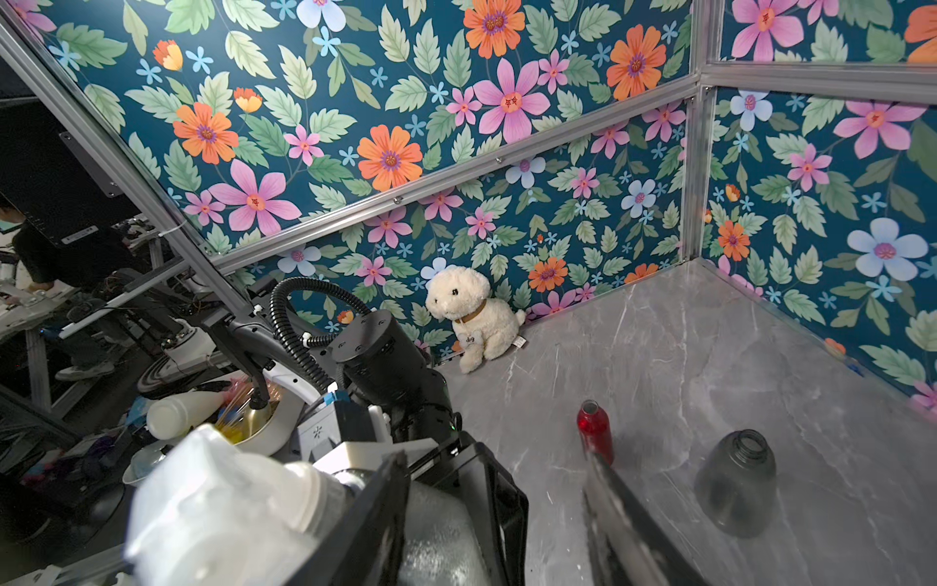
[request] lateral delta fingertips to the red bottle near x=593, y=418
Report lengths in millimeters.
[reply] right: 157 mm
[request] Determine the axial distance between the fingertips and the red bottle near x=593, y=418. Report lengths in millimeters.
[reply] around 286 mm
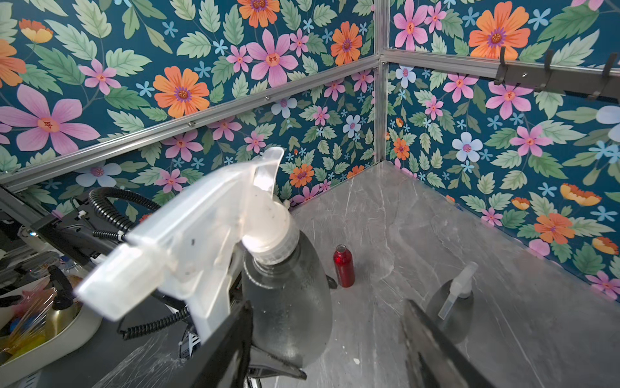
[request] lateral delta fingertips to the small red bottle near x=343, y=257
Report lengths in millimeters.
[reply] right: 53 mm
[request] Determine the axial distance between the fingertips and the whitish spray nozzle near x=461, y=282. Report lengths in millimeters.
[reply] around 190 mm
